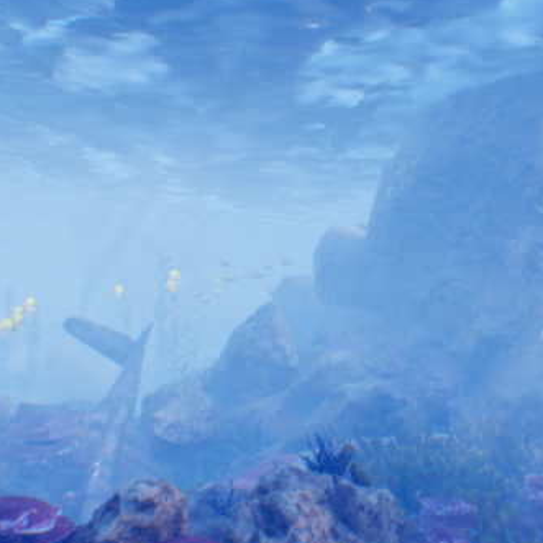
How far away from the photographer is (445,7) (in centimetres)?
1229

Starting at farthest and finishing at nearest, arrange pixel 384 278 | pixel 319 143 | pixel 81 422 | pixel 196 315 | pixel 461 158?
pixel 196 315, pixel 319 143, pixel 384 278, pixel 461 158, pixel 81 422

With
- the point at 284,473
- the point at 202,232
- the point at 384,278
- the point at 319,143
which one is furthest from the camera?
the point at 202,232

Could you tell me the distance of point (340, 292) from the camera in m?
23.0

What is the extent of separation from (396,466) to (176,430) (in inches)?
288

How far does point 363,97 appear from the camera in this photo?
748 inches

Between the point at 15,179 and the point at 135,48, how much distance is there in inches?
1035

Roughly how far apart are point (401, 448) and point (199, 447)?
26.3 feet

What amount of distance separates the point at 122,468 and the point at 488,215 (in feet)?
45.8

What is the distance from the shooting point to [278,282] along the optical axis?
94.8 feet

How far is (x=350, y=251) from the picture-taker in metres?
22.7

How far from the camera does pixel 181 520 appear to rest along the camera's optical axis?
660cm

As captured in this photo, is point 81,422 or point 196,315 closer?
point 81,422

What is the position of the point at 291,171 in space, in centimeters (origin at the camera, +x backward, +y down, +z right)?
(-3252, -628, 140)

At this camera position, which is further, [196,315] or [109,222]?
[196,315]

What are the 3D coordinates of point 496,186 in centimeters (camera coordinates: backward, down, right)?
(-1736, -304, 798)

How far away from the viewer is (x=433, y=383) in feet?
54.4

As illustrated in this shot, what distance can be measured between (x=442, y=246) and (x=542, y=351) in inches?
207

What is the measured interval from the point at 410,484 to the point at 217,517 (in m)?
3.73

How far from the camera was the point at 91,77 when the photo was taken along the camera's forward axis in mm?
19012

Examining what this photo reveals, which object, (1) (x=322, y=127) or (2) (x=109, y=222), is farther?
(2) (x=109, y=222)

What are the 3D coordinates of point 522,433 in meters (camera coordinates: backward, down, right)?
(-14.02, 4.55, 7.07)

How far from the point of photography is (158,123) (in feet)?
78.7
